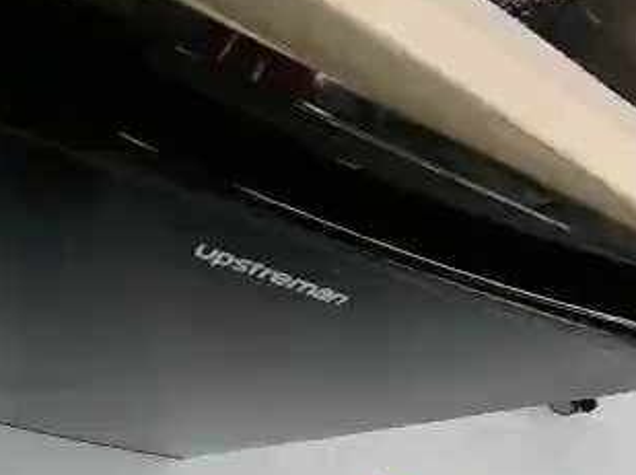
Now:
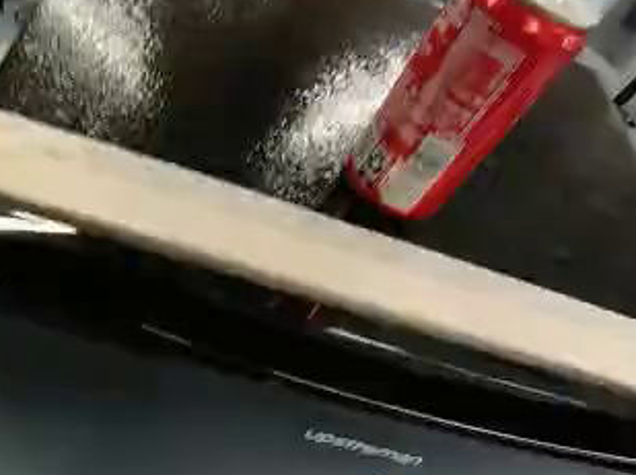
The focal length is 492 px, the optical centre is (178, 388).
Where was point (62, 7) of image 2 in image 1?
out of view
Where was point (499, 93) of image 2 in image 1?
out of view
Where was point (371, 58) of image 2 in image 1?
out of view
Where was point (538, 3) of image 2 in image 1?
out of view
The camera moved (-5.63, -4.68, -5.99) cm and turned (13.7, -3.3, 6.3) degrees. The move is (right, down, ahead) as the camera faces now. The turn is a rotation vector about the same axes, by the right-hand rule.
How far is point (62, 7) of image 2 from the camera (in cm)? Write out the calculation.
Match in image 1: out of view, so can't triangulate
Depth ≈ 27.4 cm
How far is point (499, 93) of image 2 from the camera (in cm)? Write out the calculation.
Match in image 1: out of view, so can't triangulate
Depth ≈ 21.1 cm
